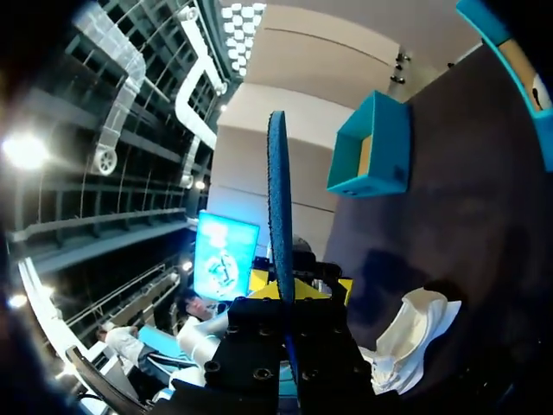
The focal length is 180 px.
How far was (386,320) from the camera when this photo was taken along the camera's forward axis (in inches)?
14.44

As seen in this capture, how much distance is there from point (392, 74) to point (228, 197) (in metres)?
2.591

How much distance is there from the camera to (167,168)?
500.4 cm

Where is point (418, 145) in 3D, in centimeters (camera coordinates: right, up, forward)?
(36.6, 18.9, 39.1)

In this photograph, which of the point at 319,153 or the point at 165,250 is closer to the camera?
the point at 319,153

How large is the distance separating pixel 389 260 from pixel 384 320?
0.171 m

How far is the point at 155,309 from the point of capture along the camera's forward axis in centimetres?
458.0

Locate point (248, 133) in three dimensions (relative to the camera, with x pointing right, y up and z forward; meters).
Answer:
(-0.394, 0.779, 1.644)

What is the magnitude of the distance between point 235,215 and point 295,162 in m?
0.917

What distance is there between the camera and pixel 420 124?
0.380 m

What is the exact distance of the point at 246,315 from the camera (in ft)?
0.240

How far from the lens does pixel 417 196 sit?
38.3cm

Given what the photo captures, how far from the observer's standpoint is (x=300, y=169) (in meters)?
1.847

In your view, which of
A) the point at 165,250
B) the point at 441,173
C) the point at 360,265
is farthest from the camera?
the point at 165,250

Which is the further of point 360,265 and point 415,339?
point 360,265

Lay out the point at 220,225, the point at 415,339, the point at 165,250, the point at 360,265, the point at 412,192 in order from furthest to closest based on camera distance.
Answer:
the point at 165,250 > the point at 220,225 > the point at 360,265 > the point at 412,192 > the point at 415,339

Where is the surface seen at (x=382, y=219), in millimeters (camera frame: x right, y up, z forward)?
(303, -21, 534)

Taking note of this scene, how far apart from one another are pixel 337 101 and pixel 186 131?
17.021ft

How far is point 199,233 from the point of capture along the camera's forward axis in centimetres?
170.7

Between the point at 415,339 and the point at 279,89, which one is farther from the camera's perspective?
the point at 279,89

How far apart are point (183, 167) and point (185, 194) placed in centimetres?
122.2

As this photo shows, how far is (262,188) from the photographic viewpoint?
6.496 ft

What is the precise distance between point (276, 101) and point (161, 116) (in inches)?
167.61
